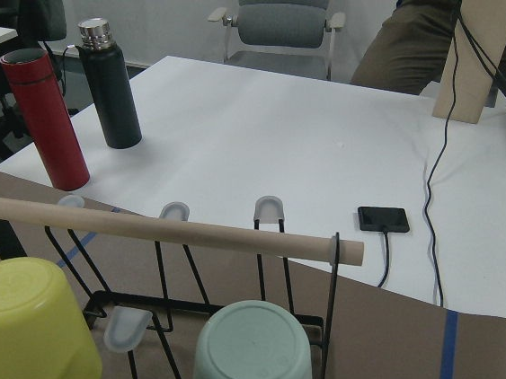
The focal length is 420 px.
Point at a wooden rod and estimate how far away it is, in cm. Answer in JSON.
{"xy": [172, 230], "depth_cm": 24.2}
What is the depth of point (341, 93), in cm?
99.9
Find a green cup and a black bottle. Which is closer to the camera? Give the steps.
Green cup: pixel (253, 368), depth: about 19.9 cm
Black bottle: pixel (110, 85), depth: about 74.0 cm
Depths: 19.9 < 74.0
Answer: green cup
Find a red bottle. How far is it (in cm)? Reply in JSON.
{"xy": [44, 118], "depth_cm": 62.7}
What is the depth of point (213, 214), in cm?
67.7
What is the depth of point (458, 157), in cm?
79.2
